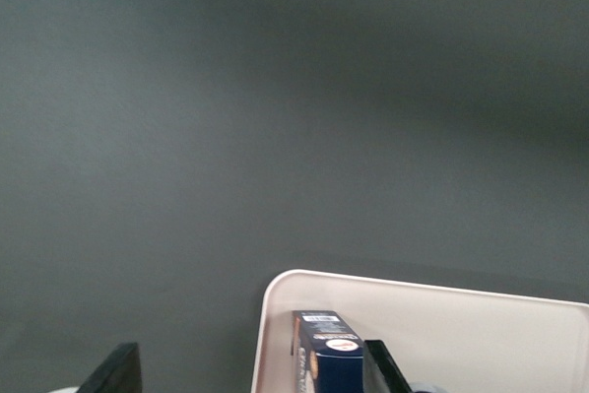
Does this frame include the box? Write 1 for yes and 0 for no. 1
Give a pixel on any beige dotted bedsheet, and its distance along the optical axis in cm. beige dotted bedsheet not visible
